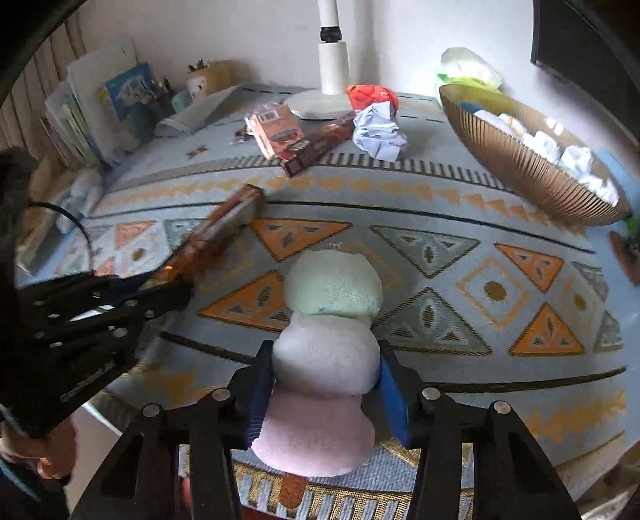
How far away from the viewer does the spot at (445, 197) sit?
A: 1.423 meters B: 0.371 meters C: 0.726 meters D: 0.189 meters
D: 0.189 meters
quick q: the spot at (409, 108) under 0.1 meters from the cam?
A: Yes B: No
B: No
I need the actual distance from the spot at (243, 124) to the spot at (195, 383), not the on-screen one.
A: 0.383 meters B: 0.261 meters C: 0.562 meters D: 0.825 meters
A: 0.383 meters
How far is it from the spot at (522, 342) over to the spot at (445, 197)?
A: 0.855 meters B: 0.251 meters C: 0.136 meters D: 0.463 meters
C: 0.136 meters
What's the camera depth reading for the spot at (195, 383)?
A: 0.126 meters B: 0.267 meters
A: 0.126 meters
